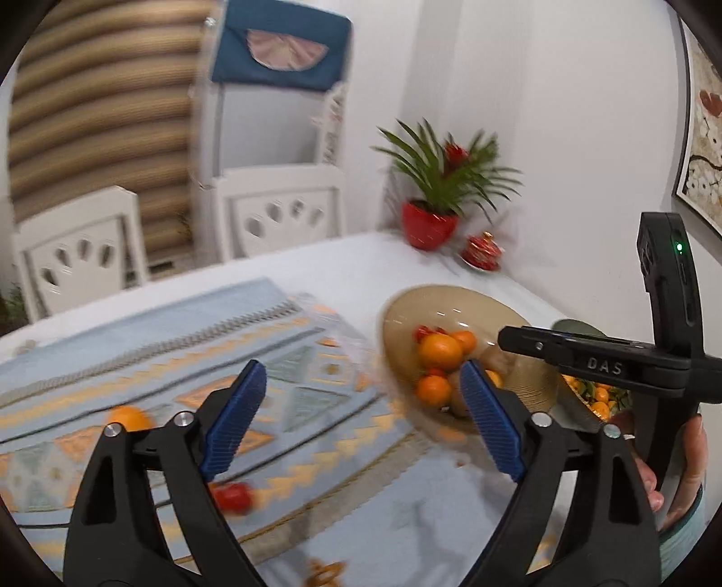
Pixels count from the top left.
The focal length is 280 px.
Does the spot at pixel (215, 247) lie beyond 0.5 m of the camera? Yes
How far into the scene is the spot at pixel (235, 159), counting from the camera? About 90.3 cm
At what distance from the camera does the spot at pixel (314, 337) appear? About 37.7 cm
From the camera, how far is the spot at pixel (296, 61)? About 78.3 cm
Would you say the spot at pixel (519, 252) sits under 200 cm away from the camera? Yes
